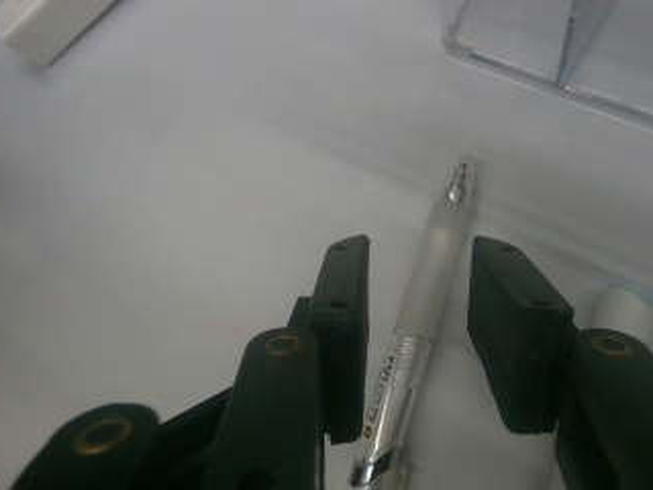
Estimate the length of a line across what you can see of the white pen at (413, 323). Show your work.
True size ≈ 1.1 cm
Edges: (398, 319), (437, 331)
Size in the image = √((437 − 398)² + (331 − 319)²) = 41 px
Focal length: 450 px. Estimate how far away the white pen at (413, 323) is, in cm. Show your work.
Distance = focal length × true size / size in the image = 450 × 1.1 / 41 = 12.1 cm
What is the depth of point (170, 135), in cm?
17.3
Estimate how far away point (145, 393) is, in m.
0.151
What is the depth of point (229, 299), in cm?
15.0
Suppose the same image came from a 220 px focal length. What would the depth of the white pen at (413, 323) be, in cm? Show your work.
Distance = focal length × true size / size in the image = 220 × 1.1 / 41 = 5.9 cm
